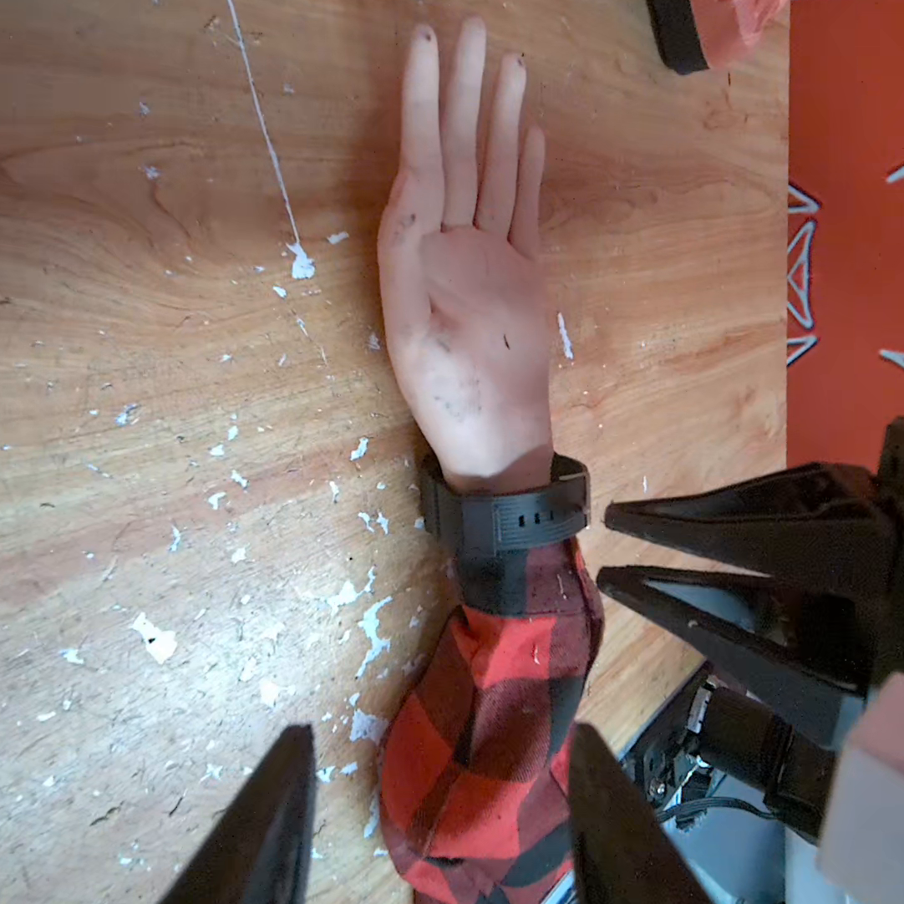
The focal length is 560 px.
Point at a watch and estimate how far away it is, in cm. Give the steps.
Pixel: (479, 525)
Opposite edges: (422, 505), (588, 505)
Size in the image = 588 - 422 = 166 px
Physical size ≈ 7.5 cm
Depth = focal length × physical size / size in the image = 560 × 7.5 / 166 = 25.3 cm
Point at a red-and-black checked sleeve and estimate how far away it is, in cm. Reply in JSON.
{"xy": [474, 748], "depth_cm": 23.8}
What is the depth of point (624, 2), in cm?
35.0
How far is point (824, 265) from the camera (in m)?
0.614
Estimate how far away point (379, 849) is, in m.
0.274
